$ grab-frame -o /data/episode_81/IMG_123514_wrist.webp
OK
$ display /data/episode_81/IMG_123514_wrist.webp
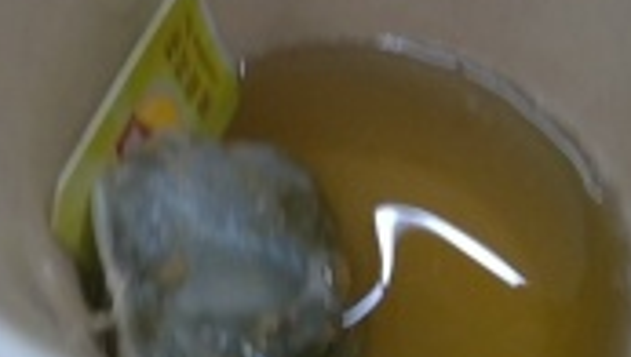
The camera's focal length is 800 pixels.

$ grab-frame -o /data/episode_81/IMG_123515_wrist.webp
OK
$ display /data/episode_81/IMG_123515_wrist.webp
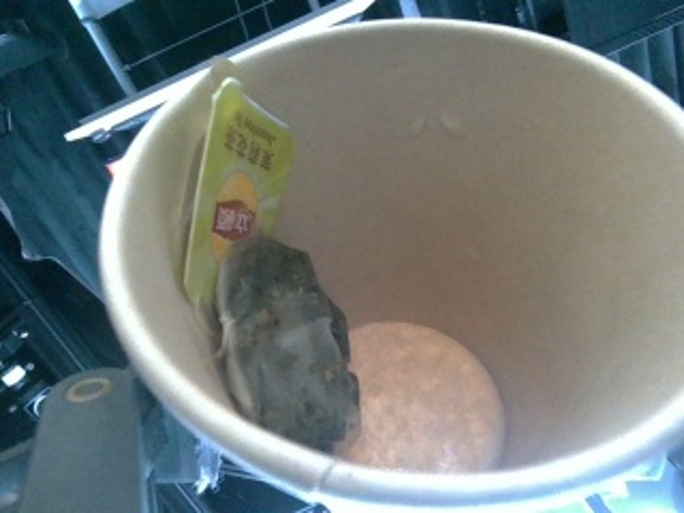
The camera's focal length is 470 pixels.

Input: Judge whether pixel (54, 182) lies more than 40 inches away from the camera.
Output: Yes.
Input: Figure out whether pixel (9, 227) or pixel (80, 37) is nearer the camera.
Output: Pixel (9, 227).
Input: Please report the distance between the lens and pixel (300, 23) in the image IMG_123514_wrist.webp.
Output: 3 inches.
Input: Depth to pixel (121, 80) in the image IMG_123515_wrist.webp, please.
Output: 69 inches.
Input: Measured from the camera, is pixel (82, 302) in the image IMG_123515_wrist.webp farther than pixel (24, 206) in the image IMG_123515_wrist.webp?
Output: No.
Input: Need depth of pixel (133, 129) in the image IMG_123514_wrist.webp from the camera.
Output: 3 inches.
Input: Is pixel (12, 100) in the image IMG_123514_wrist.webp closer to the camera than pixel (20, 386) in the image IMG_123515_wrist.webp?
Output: Yes.
